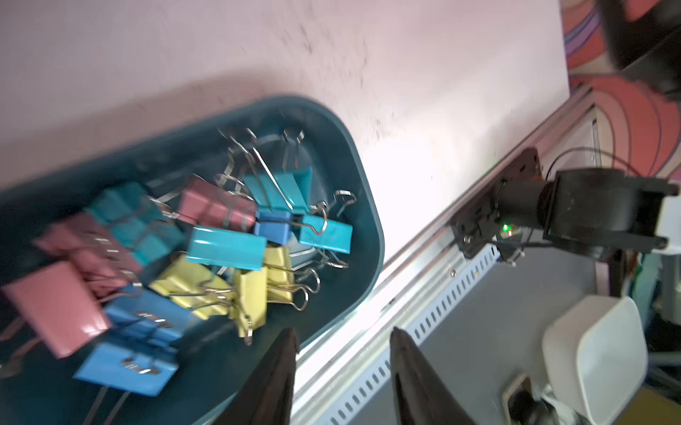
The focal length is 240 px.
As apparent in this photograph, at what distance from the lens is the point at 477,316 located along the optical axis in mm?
381

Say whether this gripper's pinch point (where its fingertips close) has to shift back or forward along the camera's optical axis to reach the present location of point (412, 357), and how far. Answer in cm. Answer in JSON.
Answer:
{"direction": "back", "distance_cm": 1.9}

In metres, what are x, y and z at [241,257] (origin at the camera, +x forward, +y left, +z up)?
(0.176, 0.074, -0.034)

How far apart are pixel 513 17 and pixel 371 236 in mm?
359

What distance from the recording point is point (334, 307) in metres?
0.20

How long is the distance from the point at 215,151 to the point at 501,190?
0.35 metres

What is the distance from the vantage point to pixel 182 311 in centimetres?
19.0

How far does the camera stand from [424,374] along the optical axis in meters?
0.07

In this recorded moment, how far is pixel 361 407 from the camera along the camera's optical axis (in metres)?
0.30

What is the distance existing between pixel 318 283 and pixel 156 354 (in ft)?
0.43

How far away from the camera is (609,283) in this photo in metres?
0.56

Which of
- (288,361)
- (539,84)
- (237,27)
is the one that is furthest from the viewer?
(539,84)

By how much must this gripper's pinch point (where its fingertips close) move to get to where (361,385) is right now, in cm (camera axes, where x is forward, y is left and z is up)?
(19.9, -2.5, -15.4)

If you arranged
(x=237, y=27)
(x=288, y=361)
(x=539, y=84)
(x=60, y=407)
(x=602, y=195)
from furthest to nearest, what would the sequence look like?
(x=539, y=84) > (x=602, y=195) > (x=237, y=27) > (x=60, y=407) > (x=288, y=361)

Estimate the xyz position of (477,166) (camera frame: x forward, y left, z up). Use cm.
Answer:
(33.4, -19.2, 5.6)

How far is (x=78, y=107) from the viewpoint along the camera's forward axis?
0.529 ft

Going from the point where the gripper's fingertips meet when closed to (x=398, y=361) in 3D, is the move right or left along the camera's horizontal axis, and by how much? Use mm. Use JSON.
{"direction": "right", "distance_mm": 20}

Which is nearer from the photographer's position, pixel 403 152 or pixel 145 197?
pixel 145 197

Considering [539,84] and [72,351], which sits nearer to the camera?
[72,351]

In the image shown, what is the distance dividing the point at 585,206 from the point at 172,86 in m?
0.39

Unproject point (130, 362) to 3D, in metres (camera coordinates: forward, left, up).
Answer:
(0.164, 0.145, -0.100)

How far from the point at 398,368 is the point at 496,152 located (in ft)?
1.18

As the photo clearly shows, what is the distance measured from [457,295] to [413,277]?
0.10 meters

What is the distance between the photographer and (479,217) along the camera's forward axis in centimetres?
33.4

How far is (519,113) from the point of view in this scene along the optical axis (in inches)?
14.00

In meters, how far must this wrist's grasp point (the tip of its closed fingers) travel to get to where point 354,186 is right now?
0.13
